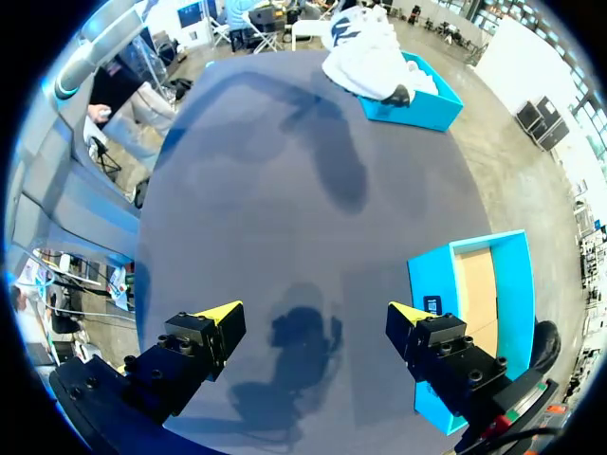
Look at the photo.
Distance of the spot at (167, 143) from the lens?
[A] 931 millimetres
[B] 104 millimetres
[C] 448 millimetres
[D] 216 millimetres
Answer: [C]
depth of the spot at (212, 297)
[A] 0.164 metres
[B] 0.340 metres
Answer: [B]
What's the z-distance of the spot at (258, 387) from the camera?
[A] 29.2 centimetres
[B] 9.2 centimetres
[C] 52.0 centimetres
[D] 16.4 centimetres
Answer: [A]
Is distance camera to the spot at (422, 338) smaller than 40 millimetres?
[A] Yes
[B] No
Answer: [B]
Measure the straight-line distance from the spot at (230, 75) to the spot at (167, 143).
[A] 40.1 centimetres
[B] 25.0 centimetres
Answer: [A]
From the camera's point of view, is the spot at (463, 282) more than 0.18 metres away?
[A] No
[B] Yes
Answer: [B]
